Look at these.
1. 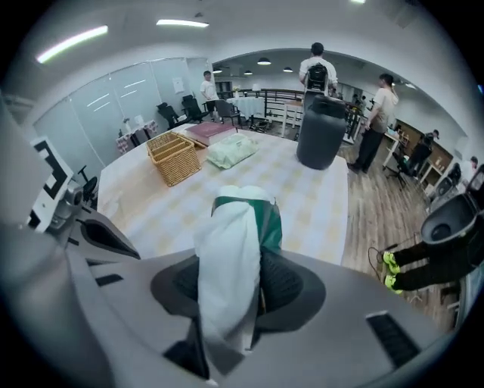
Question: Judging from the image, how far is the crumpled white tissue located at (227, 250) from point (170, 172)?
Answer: About 31.0 cm.

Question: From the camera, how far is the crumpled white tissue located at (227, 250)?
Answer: About 7.2 cm.

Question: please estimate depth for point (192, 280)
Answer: About 6.2 cm.

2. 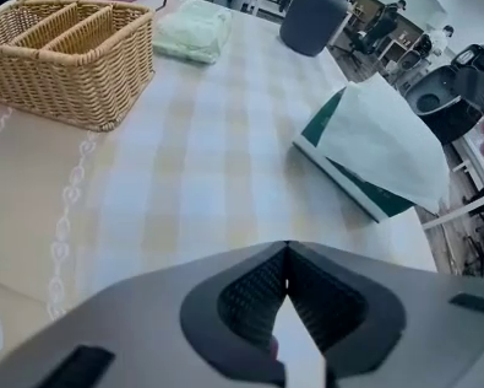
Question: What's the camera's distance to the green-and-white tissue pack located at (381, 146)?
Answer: About 15.5 cm.

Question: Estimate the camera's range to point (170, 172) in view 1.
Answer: About 29.5 cm.

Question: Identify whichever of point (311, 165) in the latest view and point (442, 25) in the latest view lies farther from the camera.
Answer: Point (442, 25) in the latest view.

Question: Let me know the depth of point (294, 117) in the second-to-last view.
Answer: About 246.5 cm.

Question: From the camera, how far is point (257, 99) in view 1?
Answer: About 227.8 cm.

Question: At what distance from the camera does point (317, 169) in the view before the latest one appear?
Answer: About 33.0 cm.

